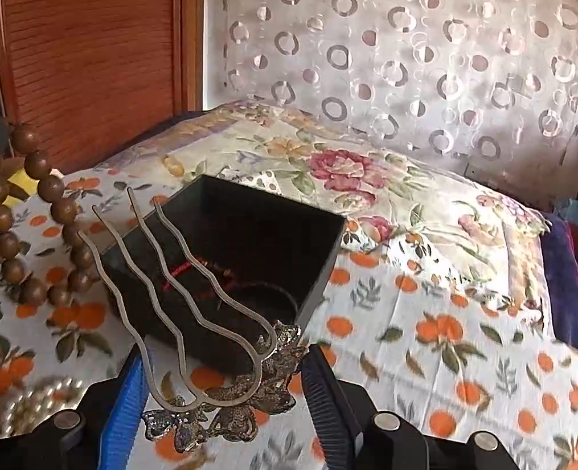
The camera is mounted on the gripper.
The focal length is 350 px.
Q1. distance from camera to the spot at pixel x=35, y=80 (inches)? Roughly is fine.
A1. Approximately 26 in.

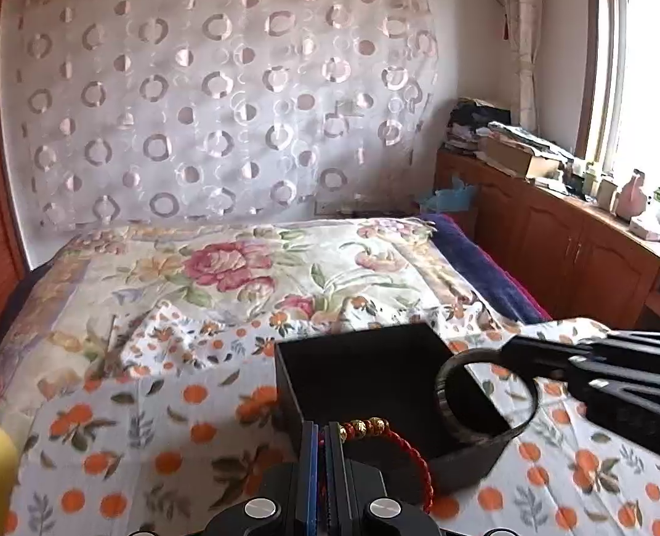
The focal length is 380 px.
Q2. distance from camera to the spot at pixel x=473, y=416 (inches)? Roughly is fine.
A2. Approximately 10 in.

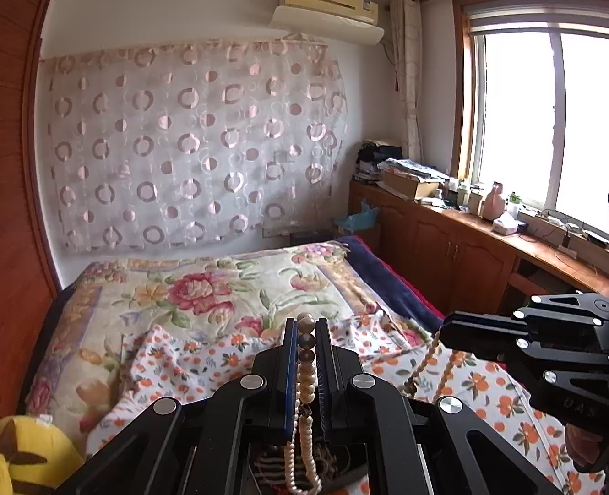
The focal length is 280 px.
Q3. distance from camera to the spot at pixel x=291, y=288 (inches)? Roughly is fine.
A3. Approximately 45 in.

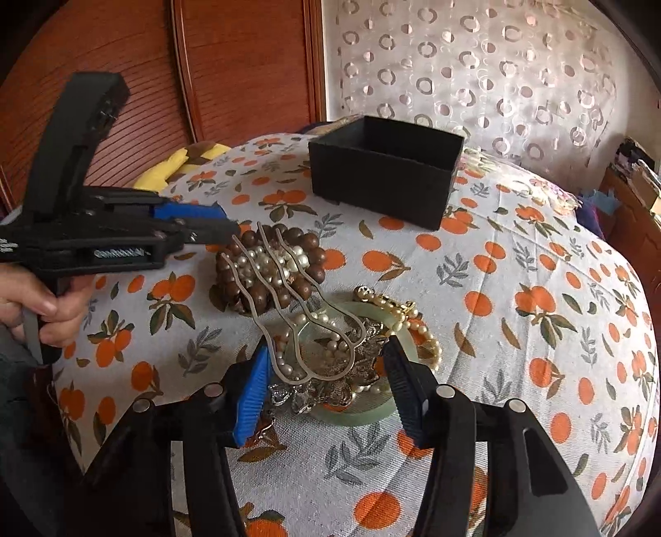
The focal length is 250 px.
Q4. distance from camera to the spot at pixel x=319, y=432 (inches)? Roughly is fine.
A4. Approximately 4 in.

